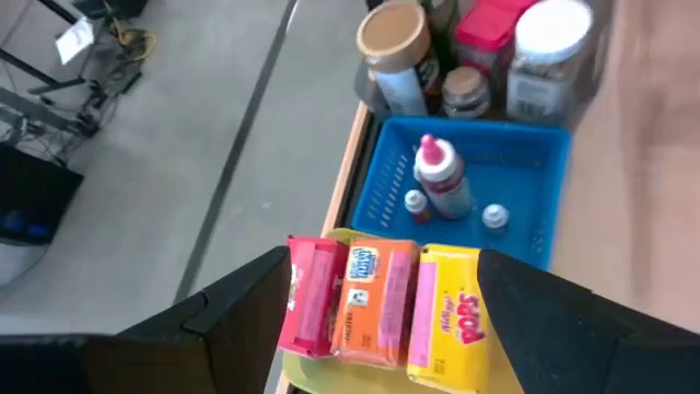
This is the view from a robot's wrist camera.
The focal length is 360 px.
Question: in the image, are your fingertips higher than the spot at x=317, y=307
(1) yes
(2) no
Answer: 1

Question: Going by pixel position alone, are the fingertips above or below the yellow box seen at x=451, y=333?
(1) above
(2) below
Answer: 1

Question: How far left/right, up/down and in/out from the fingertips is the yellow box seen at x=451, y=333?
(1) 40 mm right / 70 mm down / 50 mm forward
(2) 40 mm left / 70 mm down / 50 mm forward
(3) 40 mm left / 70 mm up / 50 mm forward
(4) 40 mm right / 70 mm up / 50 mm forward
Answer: 1

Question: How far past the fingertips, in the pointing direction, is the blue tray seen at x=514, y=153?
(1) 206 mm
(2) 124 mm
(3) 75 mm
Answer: 1

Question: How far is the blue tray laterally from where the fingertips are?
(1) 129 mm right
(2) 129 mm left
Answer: 1

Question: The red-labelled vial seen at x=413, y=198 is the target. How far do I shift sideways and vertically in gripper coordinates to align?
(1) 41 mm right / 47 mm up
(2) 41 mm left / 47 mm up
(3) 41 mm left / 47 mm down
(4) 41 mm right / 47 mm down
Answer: 4

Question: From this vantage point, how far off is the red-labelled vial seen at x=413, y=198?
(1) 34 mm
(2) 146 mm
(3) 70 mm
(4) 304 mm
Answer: 4

